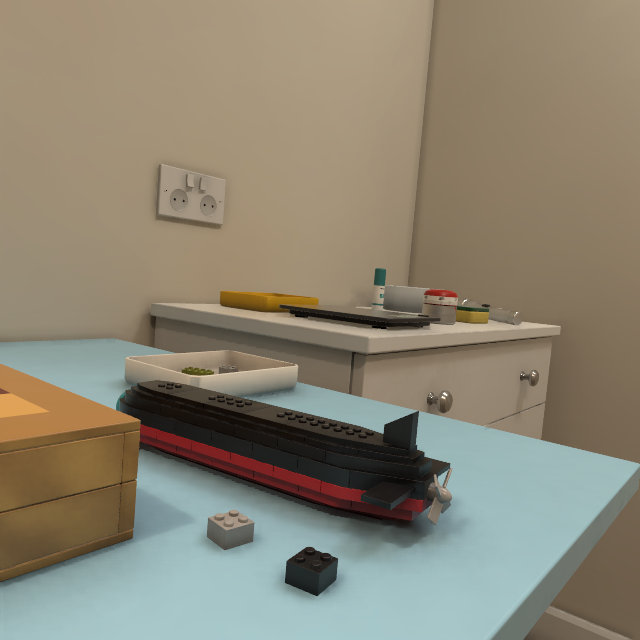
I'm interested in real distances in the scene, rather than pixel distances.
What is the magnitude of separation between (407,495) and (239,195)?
0.917 metres

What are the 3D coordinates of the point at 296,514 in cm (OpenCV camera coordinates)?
(-1.3, 10.4, 30.0)

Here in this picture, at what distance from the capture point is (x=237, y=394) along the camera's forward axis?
55.1 centimetres

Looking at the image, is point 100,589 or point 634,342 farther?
point 634,342

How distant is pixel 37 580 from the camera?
220 millimetres

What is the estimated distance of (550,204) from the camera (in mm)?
1397

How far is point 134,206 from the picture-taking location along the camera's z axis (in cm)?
93.1

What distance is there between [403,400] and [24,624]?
0.636 meters

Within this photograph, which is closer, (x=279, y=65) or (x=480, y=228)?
(x=279, y=65)

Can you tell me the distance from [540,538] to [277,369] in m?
0.344

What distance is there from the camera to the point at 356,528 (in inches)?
11.38

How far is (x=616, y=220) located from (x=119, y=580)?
136.7cm

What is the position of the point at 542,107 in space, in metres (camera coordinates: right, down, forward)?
(0.556, -0.531, 1.408)

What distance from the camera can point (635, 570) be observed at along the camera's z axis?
1.287 m

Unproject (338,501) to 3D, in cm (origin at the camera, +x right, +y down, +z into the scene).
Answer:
(1.0, 9.6, 29.8)

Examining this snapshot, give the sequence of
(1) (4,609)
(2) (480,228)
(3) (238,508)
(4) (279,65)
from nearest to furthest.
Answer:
(1) (4,609) → (3) (238,508) → (4) (279,65) → (2) (480,228)

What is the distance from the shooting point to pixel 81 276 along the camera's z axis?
0.874m

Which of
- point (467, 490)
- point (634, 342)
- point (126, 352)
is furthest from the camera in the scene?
point (634, 342)

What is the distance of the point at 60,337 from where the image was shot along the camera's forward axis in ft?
2.817

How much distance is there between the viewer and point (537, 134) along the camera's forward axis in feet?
4.645

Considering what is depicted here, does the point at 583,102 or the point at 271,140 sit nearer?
the point at 271,140

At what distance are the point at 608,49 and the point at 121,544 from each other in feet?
4.910

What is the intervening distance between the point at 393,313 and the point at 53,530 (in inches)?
28.72
